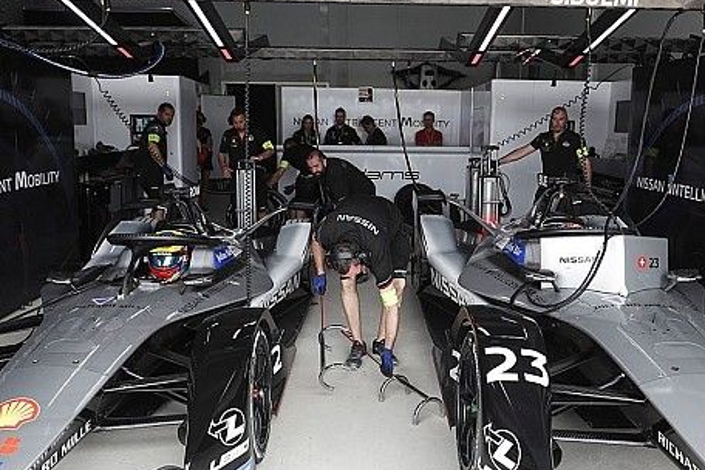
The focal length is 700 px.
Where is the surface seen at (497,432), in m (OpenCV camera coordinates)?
(0.52, 0.71, 2.47)

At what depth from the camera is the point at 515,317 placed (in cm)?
298

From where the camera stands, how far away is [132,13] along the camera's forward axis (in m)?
14.3

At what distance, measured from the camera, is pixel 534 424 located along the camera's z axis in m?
2.47

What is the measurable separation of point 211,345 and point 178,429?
753 millimetres

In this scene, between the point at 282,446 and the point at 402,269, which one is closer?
the point at 282,446

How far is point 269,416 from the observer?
128 inches

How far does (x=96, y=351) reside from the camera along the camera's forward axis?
3119mm

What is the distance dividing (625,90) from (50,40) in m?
6.98

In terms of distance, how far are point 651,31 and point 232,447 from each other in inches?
309

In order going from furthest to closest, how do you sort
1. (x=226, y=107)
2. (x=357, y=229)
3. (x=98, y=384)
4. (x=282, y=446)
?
1. (x=226, y=107)
2. (x=357, y=229)
3. (x=282, y=446)
4. (x=98, y=384)

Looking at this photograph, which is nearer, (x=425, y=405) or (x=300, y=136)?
(x=425, y=405)

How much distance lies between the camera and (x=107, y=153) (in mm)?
9519

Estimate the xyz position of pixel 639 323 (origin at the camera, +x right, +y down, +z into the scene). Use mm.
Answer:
(1316, 408, 3137)

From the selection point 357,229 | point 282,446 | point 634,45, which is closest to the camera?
point 282,446

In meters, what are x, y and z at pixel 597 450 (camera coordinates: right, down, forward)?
(1.24, 1.09, 3.46)

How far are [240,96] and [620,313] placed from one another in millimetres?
14617

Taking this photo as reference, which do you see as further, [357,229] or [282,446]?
[357,229]

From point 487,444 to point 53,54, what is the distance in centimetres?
681

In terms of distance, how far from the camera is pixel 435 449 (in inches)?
138

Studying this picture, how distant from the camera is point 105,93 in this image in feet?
29.8

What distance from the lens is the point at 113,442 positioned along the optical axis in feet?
11.9

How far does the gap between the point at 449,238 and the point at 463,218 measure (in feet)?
3.53
